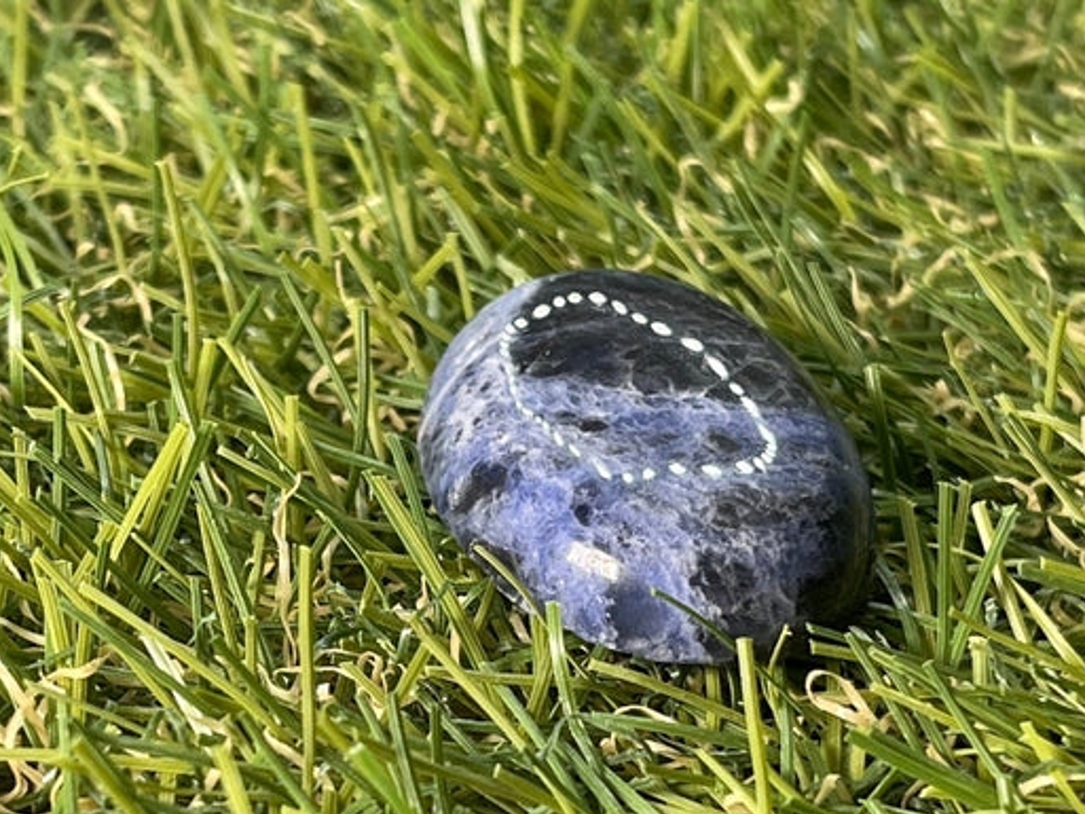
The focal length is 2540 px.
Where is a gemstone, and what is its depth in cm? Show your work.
Pixel: (648, 466)
Opposite edges: (445, 356), (863, 588)
Apparent size = sqrt((863 - 445)^2 + (588 - 356)^2) = 478 px
Real size: about 3.3 cm
Distance = focal length * real size / apparent size = 2540 * 3.3 / 478 = 17.5 cm
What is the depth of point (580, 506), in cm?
17.2
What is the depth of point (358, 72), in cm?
22.9
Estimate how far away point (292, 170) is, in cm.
21.8
